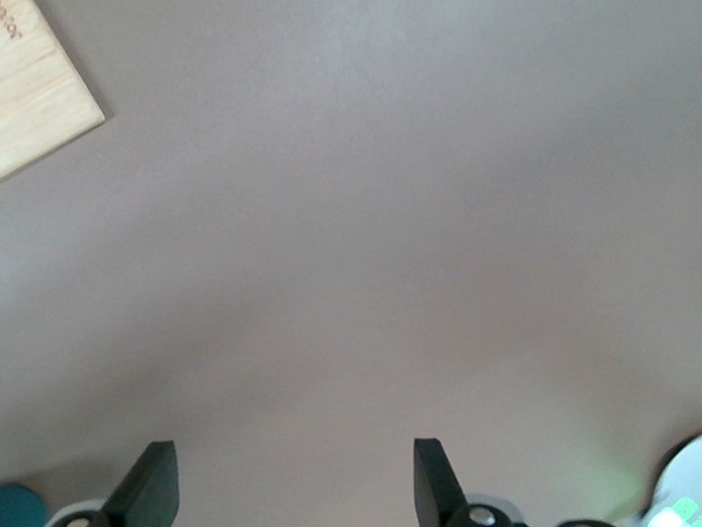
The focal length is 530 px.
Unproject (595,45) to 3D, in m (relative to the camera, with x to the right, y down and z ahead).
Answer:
(0.235, -0.210, 0.512)

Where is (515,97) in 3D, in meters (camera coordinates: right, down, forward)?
(0.157, -0.159, 0.509)

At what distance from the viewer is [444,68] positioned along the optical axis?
49.3 centimetres

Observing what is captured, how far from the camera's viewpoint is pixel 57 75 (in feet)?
1.406

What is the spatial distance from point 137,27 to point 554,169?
0.410 m

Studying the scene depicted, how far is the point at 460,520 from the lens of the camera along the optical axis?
110 mm

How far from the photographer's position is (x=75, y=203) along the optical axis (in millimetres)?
462

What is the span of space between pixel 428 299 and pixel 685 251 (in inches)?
11.21

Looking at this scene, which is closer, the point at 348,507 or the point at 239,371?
the point at 239,371

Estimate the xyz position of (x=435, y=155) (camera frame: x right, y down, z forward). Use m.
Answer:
(0.080, -0.103, 0.507)

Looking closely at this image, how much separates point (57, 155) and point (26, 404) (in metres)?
0.239

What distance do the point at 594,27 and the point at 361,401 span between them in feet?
1.411

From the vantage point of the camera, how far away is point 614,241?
1.820ft

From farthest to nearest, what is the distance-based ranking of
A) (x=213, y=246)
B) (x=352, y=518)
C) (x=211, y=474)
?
(x=352, y=518) > (x=211, y=474) > (x=213, y=246)

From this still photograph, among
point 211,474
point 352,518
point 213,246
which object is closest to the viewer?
point 213,246

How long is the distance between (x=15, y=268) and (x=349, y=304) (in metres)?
0.312

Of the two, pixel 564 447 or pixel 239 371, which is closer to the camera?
pixel 239 371

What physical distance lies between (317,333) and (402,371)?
0.325 ft

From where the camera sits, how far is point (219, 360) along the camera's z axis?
0.511 m

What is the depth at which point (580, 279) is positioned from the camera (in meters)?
0.557

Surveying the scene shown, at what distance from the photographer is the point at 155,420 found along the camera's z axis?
0.511 m

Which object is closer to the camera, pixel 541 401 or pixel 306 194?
pixel 306 194

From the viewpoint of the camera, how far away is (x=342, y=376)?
0.535 meters
